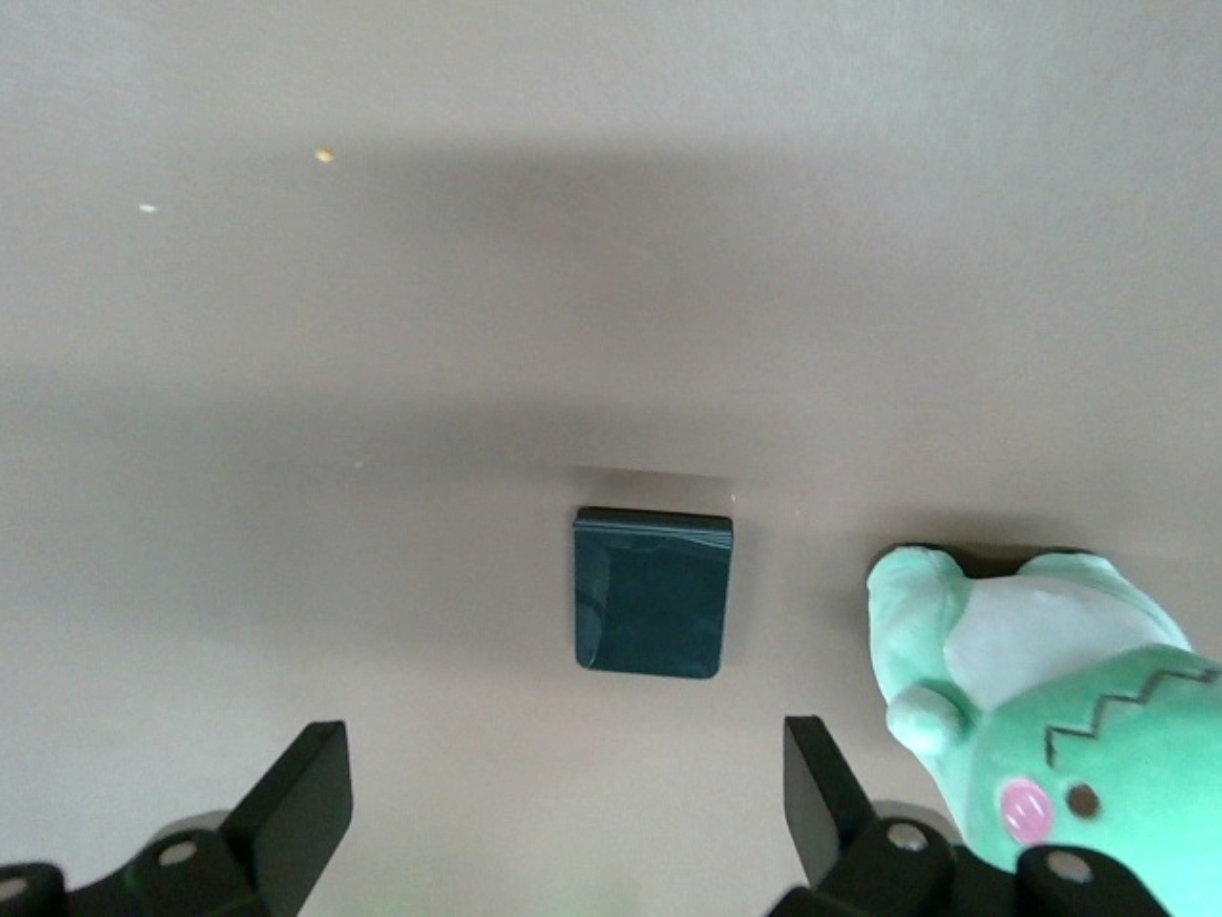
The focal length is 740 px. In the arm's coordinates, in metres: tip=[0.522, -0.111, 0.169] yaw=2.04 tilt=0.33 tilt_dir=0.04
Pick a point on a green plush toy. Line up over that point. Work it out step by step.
Green plush toy: at (1058, 707)
Spot straight below the gripper: (641, 439)
Offset right in the image: about 0.129 m
Offset up in the image: about -0.025 m
Image right, in the arm's axes = (cos(yaw), sin(yaw)) = (cos(2.04), sin(2.04)) = (-0.452, 0.892)
Image up, in the arm's axes = (-sin(yaw), cos(yaw)) = (-0.892, -0.452)
Move = offset right * image right + offset up * image up = 0.129 * (-0.452, 0.892) + (-0.025) * (-0.892, -0.452) = (-0.036, 0.126) m
Target = tip + move = (0.522, -0.111) + (-0.036, 0.126) = (0.486, 0.015) m
Distance to move = sqrt((-0.036)^2 + 0.126^2) = 0.131 m
Already lined up (within 0.02 m)? 0.131 >= 0.02, so no
